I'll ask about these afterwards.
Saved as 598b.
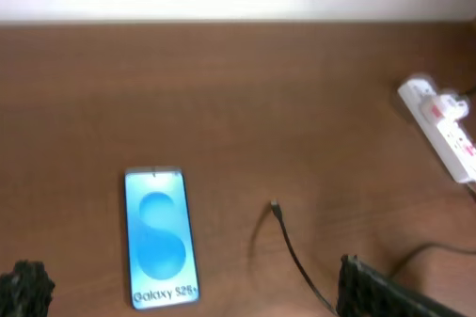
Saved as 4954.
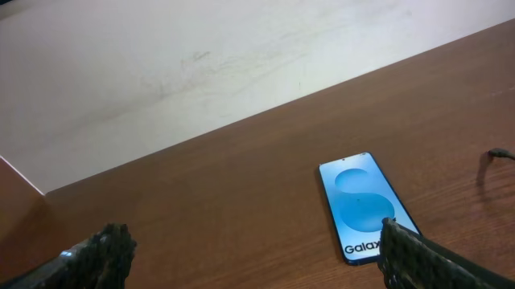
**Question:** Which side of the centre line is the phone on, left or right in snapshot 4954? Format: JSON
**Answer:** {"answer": "right"}

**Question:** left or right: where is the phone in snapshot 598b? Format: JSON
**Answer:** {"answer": "left"}

